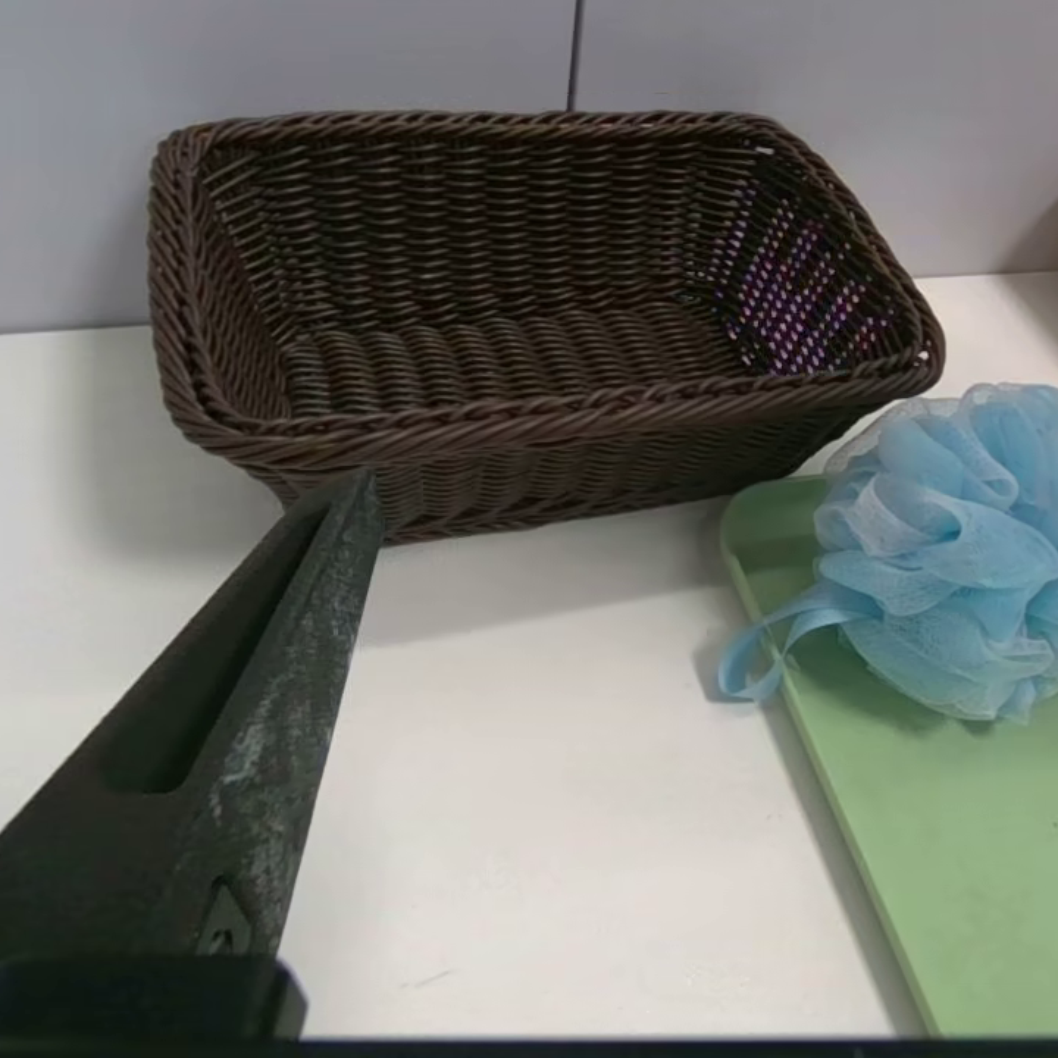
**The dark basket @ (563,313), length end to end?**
29.5cm or so.

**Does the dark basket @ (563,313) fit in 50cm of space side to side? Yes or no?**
Yes

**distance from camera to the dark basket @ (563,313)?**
49.9cm, roughly.

